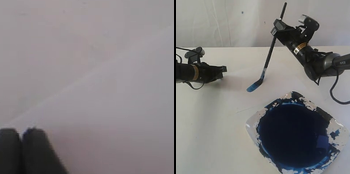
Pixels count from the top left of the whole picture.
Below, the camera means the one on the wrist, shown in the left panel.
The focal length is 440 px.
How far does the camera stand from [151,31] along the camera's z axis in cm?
19.0

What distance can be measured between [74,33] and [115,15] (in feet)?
0.082

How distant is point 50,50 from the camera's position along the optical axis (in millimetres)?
156

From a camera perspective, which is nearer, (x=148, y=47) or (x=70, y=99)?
(x=70, y=99)

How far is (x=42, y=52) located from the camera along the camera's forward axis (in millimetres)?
153

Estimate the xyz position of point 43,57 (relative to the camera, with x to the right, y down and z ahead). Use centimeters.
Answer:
(-1.5, -1.0, 15.3)

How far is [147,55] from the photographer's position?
7.24 inches

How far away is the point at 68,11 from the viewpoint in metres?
0.167

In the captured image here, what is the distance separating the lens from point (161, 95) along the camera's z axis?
180mm

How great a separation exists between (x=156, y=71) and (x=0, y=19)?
0.228 feet

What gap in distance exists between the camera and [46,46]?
0.510ft

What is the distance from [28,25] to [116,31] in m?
0.041

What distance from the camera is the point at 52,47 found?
15.7 cm

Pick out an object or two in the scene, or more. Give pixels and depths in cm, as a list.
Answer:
- paper (158, 144): 17.0 cm

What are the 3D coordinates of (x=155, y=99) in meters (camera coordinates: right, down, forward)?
(0.026, 0.005, 0.177)
